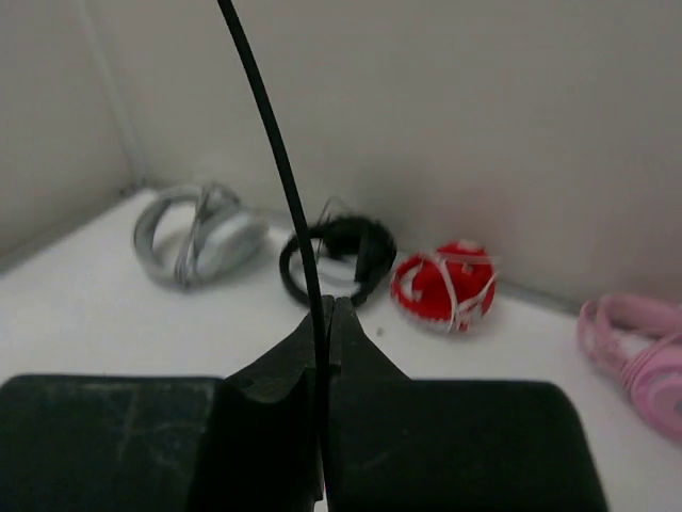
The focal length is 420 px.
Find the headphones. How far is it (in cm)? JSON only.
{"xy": [226, 234], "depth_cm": 59.5}
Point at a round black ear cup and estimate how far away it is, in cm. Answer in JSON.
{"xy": [354, 235], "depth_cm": 64.2}
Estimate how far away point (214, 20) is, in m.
0.637
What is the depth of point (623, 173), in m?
0.506
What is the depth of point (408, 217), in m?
0.684
